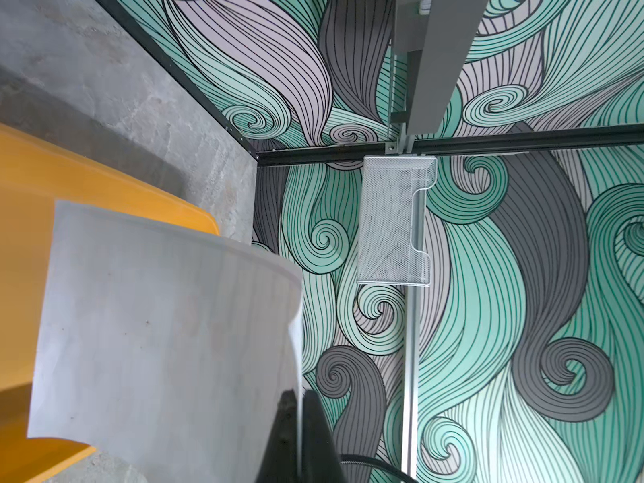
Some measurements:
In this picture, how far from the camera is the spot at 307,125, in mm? 638
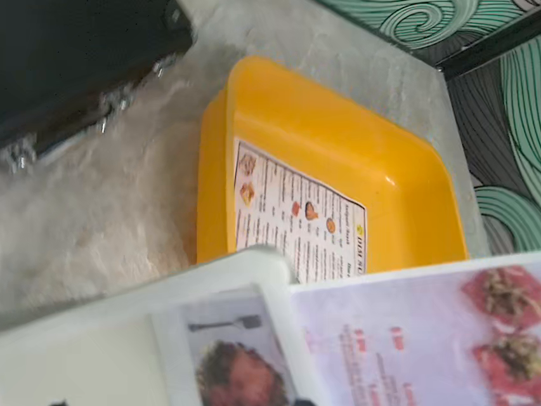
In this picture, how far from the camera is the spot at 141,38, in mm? 326
